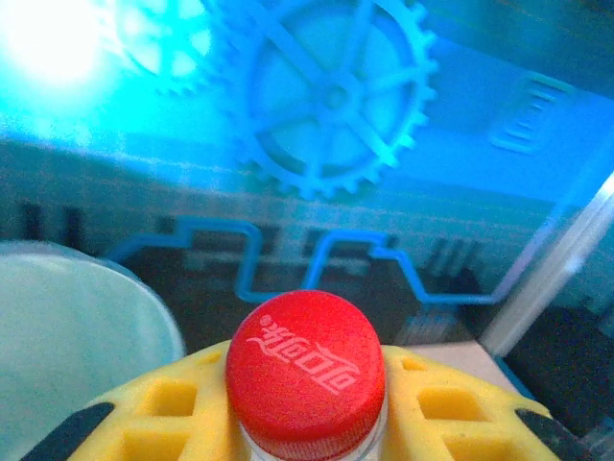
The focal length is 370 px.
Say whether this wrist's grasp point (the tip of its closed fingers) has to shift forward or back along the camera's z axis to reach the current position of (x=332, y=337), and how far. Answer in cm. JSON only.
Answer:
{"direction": "back", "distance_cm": 2.2}

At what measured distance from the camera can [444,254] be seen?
707 mm

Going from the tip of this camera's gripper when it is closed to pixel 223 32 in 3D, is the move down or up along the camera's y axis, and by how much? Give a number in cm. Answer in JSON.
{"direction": "up", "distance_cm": 24.5}

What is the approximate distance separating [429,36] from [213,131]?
29.3cm

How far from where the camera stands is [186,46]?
0.393 m

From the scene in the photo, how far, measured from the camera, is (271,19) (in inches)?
15.83

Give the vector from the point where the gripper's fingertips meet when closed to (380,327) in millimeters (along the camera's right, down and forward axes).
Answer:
(152, 170, 684)

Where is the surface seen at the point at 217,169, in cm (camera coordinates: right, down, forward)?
(-11.5, -7.8, 48.0)

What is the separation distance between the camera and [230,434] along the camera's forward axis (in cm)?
6.2

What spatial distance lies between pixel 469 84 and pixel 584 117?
0.834 ft

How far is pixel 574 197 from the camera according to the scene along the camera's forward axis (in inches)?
28.46

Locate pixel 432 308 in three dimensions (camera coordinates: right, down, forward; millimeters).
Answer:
(267, 168, 794)

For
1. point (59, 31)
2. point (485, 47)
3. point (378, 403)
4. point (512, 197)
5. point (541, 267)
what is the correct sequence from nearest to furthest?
1. point (378, 403)
2. point (59, 31)
3. point (485, 47)
4. point (512, 197)
5. point (541, 267)

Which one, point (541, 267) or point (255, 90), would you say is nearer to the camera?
point (255, 90)

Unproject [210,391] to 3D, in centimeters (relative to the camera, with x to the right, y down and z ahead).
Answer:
(-1.8, 3.0, 6.9)

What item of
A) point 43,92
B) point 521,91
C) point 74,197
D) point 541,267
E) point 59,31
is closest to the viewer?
point 59,31

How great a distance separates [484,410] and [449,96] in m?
0.533

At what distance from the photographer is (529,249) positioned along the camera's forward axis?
0.776 meters

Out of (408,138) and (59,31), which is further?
(408,138)

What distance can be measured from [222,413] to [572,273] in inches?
36.23

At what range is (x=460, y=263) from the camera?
0.737 meters

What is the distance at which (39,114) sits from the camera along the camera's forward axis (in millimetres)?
387

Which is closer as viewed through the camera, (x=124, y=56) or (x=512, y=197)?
(x=124, y=56)

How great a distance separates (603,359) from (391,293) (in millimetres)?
430

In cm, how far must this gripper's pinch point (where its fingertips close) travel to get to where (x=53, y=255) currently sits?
36.7

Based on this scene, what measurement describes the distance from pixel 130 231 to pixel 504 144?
57.8cm

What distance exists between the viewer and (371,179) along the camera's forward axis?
561mm
